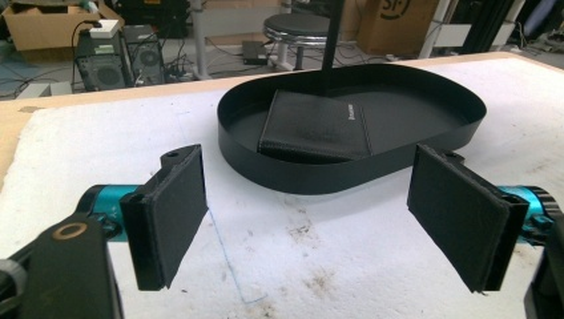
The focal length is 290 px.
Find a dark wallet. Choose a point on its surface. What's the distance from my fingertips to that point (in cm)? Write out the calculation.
Where the fingertips would meet: pixel (306, 178), depth ≈ 11.4 cm
Dark wallet: pixel (314, 129), depth ≈ 26.5 cm
Forward = object depth - fingertip depth = 26.5 - 11.4 = 15.1 cm
Right of the fingertips ≈ 2.0 cm
Down from the fingertips ≈ -3.5 cm
Straight-line distance = √(forward² + right² + down²) = √(15.1² + 2.0² + (-3.5)²) = 15.6 cm
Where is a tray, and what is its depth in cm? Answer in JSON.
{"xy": [422, 109], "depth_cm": 35.2}
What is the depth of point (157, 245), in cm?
6.9
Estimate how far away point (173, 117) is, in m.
0.295
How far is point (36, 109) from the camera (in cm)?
30.5
